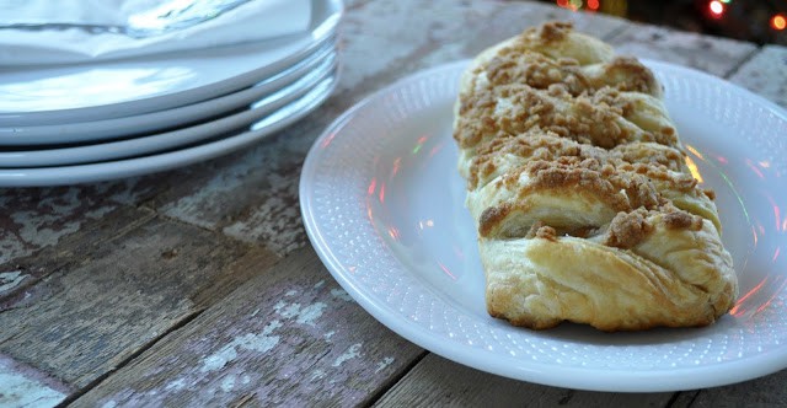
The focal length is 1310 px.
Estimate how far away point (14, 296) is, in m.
0.582
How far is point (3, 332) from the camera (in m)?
0.559
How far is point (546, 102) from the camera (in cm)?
63.5
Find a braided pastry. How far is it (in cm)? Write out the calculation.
Position in the image: (584, 189)
Endpoints: (498, 44), (665, 325)
Apparent size = sqrt((665 - 498)^2 + (325 - 44)^2) = 327 px
Physical size: about 14.0 cm
Depth = focal length * physical size / apparent size = 1310 * 14.0 / 327 = 56.1 cm
